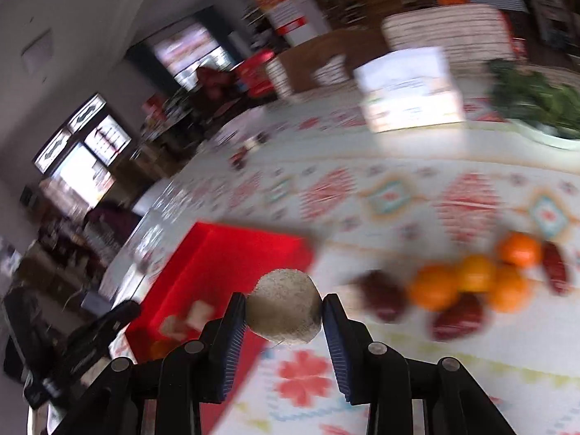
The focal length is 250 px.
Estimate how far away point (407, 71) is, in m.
0.267
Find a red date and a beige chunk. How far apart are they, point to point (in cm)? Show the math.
Red date: pixel (465, 318), depth ~ 12.5 cm
Beige chunk: pixel (285, 301), depth ~ 10.9 cm
Difference across the image ~ 12.0 cm
Depth difference = 12.5 - 10.9 = 1.6 cm
Distance = sqrt(difference across the image**2 + depth difference**2) = sqrt(12.0**2 + 1.6**2) = 12.1 cm
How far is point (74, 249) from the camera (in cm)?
251.1
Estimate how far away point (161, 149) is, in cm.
388.6
